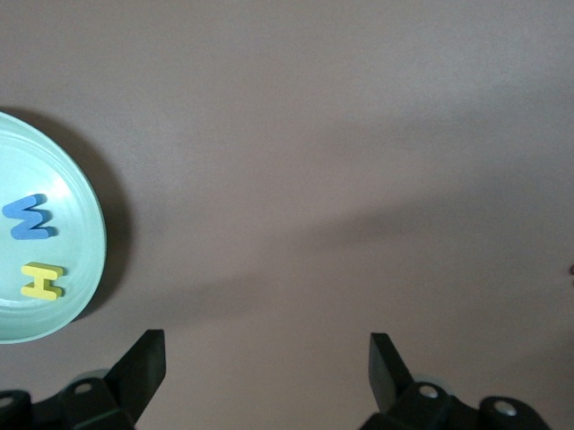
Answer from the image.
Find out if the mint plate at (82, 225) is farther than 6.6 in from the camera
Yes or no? yes
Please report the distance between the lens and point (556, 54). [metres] It's 0.283 m away.
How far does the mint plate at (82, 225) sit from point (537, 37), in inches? About 16.1 in apart.
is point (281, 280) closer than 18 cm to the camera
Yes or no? no
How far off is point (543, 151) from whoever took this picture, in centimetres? Roughly 29.9 cm.
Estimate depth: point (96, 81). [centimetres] About 28.1 cm from the camera.
